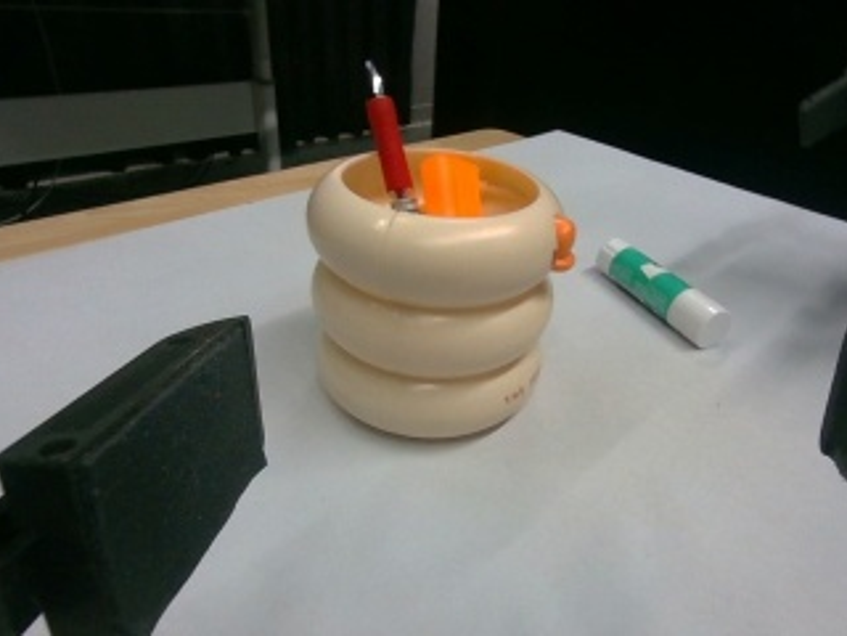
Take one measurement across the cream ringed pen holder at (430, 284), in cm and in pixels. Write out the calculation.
True span ≈ 9.6 cm
Opposite edges: (313, 295), (551, 295)
Span in the image = 551 - 313 = 238 px
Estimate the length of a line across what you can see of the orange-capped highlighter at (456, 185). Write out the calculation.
True span ≈ 2.4 cm
Opposite edges: (424, 185), (480, 185)
Span in the image = 480 - 424 = 56 px
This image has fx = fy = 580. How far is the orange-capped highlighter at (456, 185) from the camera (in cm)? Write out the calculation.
Distance = focal length * true span / span in the image = 580 * 2.4 / 56 = 24.9 cm
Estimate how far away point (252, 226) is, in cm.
39.7
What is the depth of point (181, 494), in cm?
7.0
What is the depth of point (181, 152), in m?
2.025
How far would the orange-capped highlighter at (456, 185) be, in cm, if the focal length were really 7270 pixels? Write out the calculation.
Distance = focal length * true span / span in the image = 7270 * 2.4 / 56 = 311.6 cm
